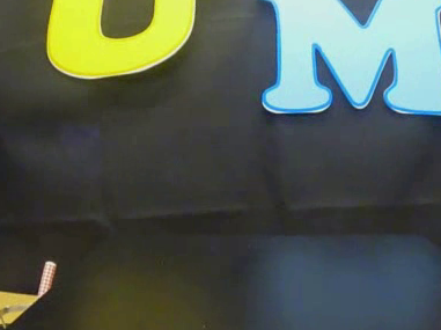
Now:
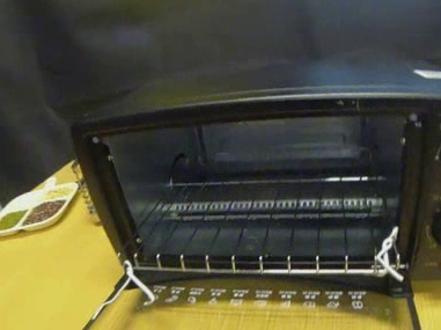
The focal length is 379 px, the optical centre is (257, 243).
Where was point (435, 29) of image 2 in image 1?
[413, 169]
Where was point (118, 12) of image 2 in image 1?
[57, 116]
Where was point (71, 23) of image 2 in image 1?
[3, 122]
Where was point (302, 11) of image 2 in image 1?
[269, 143]
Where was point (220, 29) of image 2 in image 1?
[170, 157]
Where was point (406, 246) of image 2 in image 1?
out of view
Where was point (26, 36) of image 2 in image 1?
out of view
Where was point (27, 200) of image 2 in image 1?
out of view
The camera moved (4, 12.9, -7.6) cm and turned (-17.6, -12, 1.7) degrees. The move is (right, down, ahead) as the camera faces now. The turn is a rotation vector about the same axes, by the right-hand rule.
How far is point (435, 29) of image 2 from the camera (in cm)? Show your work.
Match in image 1: (413, 169)
Lens distortion: too large to triangulate
Depth ≈ 52.6 cm
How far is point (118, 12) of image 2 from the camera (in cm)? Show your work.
Match in image 1: (57, 116)
Lens distortion: too large to triangulate
Depth ≈ 58.0 cm
